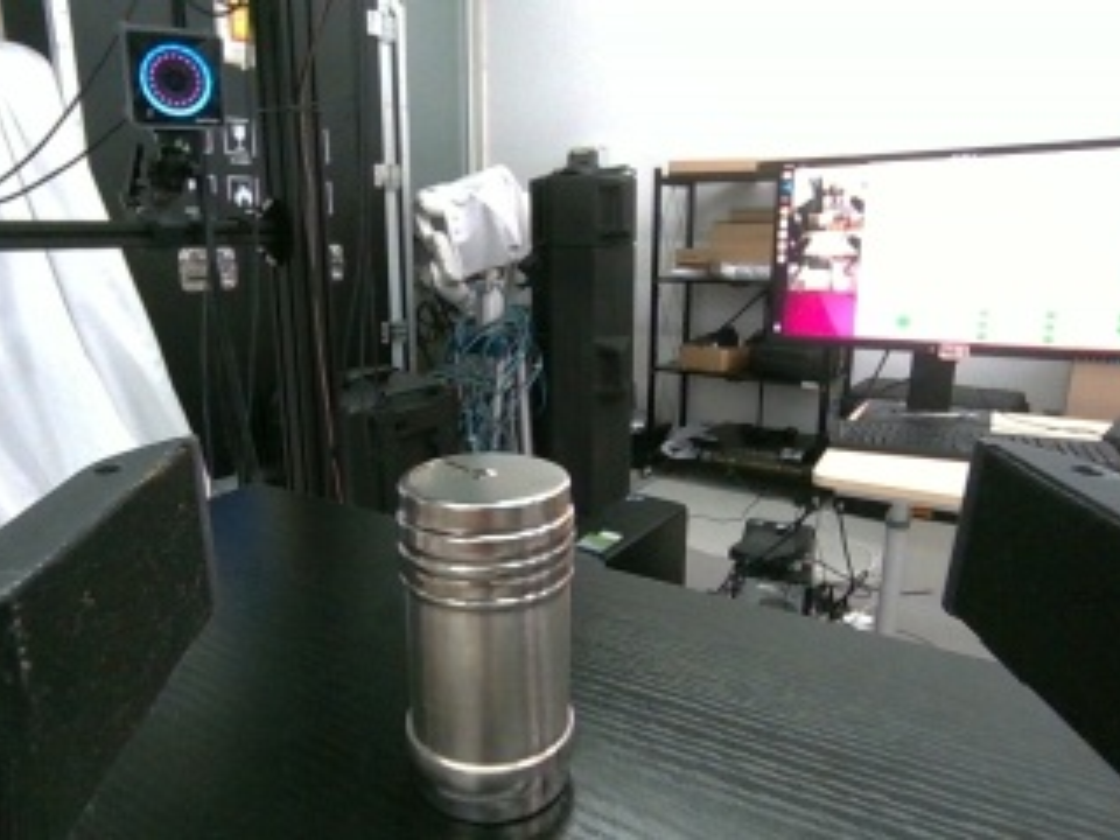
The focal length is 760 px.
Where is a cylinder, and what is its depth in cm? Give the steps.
Location: (484, 638)
Edges: (407, 637), (568, 637)
Size in the image = 568 − 407 = 161 px
True size ≈ 3.7 cm
Depth = focal length × true size / size in the image = 760 × 3.7 / 161 = 17.5 cm
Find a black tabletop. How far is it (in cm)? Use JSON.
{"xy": [782, 719], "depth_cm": 21.7}
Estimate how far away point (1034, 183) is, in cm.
127.4
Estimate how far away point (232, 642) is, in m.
0.262
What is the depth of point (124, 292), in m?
1.778
